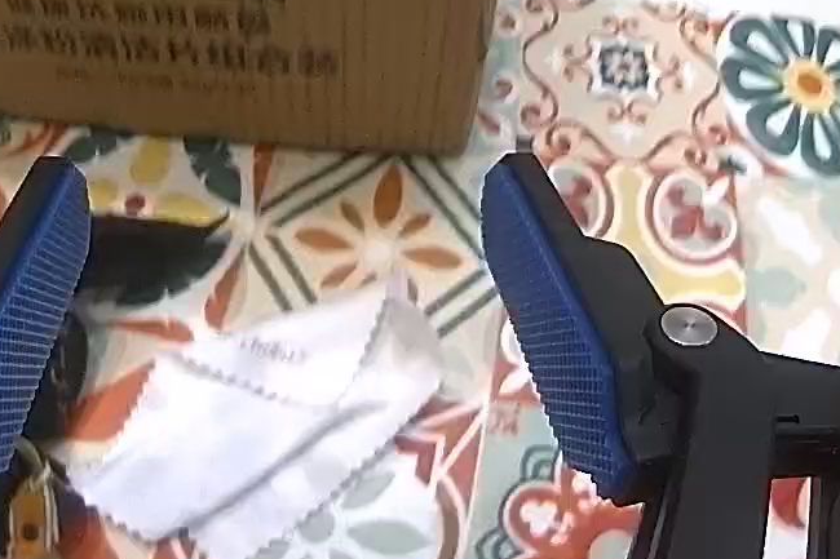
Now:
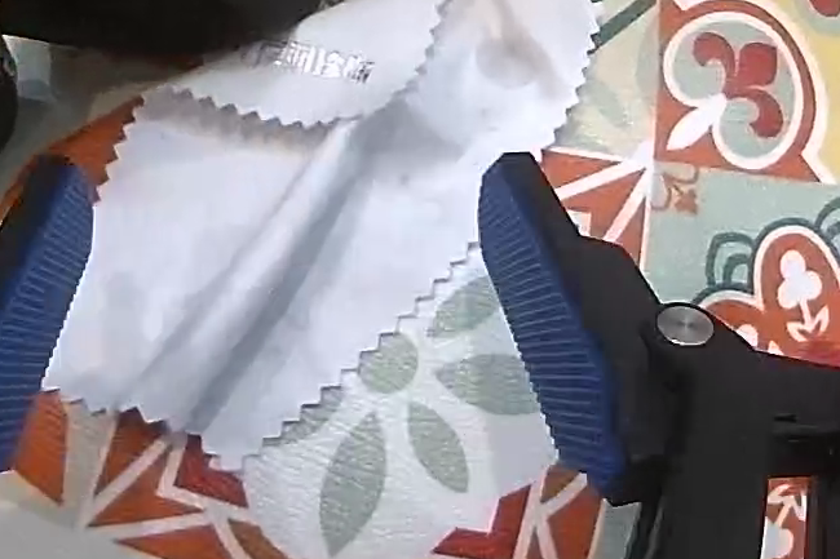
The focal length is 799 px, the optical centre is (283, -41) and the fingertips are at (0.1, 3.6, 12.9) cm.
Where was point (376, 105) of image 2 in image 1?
[313, 374]
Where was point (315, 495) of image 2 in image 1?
out of view
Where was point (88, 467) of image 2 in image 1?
out of view
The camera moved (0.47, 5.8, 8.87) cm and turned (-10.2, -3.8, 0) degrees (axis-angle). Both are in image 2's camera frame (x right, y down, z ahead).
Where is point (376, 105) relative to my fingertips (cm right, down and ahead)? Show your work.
Match in image 1: (313, 374)
Lens distortion: too large to triangulate
Estimated depth: about 15.5 cm
Right of the camera = (x - centre x) * depth / focal length = (376 - 283) * 15.5 / 799 = 1.8 cm
Down from the camera = (y - centre y) * depth / focal length = (105 - (-41)) * 15.5 / 799 = 2.8 cm
Offset = (right, down, depth) - fingertips = (1.8, 2.8, 15.5) - (0.1, 3.6, 12.9) = (1.7, -0.8, 2.6) cm
Between the fingers? no
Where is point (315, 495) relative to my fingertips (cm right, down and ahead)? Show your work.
Match in image 1: out of view, so can't triangulate
Estimated depth: about 11.7 cm
Right of the camera: about 0.6 cm
Down from the camera: about 9.4 cm
Offset = (right, down, depth) - fingertips = (0.6, 9.4, 11.7) - (0.1, 3.6, 12.9) = (0.5, 5.8, -1.2) cm
Between the fingers? no
